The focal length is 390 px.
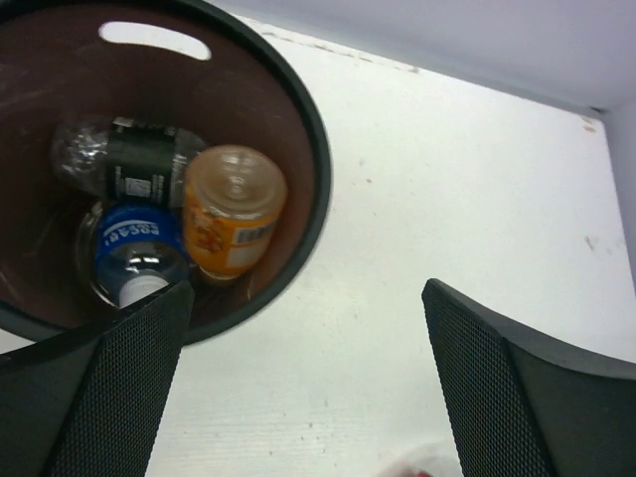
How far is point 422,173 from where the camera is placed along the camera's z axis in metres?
0.566

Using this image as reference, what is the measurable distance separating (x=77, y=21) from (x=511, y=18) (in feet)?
1.879

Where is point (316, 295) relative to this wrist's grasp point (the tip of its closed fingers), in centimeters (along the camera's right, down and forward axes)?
(-0.1, 4.0, 31.6)

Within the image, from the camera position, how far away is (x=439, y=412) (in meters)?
0.491

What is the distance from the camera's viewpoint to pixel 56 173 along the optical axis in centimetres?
26.0

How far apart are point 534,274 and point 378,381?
0.319 m

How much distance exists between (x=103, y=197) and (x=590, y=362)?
291mm

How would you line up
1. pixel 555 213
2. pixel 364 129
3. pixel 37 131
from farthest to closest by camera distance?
pixel 555 213 > pixel 364 129 > pixel 37 131

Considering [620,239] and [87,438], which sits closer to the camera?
[87,438]

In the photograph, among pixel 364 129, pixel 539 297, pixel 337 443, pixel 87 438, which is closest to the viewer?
pixel 87 438

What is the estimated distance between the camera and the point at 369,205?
0.519m

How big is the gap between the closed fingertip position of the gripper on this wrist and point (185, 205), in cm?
13.6

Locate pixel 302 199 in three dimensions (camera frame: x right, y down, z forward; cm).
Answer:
(-1.3, -2.5, 22.9)

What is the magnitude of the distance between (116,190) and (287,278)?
15.1cm

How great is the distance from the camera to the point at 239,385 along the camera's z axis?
0.411 meters

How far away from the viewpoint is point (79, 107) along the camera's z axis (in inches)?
9.96

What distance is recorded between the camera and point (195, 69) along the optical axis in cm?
25.4

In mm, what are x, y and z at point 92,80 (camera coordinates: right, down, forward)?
(-149, -103, 246)

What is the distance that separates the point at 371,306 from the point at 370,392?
0.334 ft

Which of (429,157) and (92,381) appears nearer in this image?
(92,381)

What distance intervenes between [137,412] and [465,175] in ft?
1.896

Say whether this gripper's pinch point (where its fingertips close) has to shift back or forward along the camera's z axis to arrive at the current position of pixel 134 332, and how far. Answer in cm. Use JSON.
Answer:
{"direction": "back", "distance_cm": 4.5}

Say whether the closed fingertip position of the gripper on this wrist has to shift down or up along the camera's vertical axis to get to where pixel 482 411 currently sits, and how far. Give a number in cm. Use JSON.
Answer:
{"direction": "down", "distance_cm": 2.0}

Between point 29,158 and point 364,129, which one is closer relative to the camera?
point 29,158

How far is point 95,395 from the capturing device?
0.086m

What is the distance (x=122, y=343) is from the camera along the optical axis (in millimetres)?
98

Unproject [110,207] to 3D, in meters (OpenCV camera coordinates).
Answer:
(-0.154, -0.025, 0.278)
